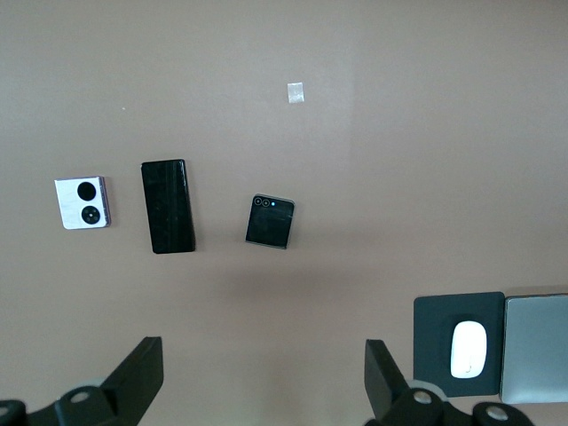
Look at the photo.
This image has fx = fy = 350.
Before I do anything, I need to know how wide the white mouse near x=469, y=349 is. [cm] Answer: Approx. 6.1cm
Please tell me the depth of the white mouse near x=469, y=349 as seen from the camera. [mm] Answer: Approx. 611mm
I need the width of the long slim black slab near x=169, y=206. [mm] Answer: Approx. 75mm
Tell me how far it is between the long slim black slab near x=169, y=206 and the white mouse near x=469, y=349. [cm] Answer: Approx. 58.3cm
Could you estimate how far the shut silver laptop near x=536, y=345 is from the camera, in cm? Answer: Approx. 61.2cm
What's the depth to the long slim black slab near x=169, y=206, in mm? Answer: Approx. 572mm
